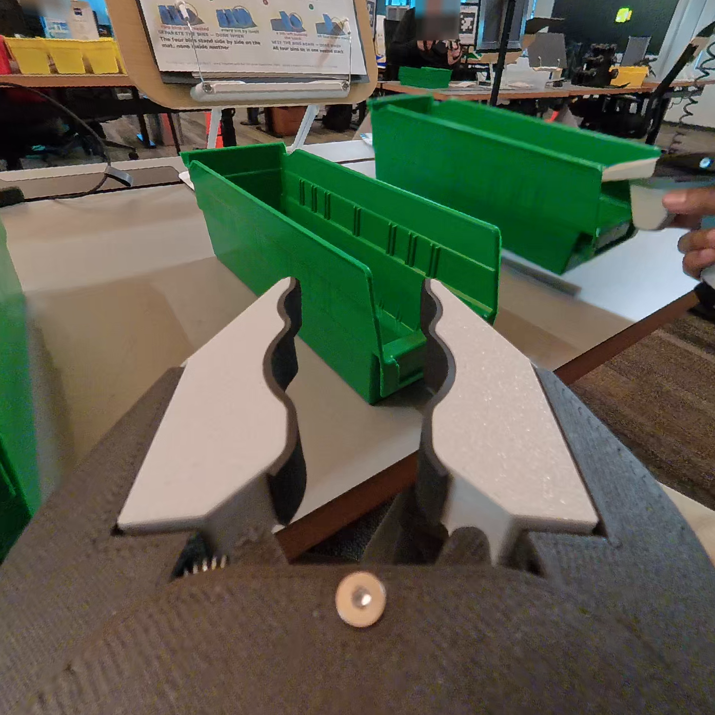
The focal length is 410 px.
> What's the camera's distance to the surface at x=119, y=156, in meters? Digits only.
3.323
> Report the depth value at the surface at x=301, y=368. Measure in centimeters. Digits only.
29.6
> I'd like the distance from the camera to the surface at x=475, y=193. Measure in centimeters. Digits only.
38.8
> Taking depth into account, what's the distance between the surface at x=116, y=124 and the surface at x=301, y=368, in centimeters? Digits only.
528.5
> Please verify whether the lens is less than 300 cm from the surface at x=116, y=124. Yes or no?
no
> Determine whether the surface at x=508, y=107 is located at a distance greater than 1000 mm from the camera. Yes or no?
yes
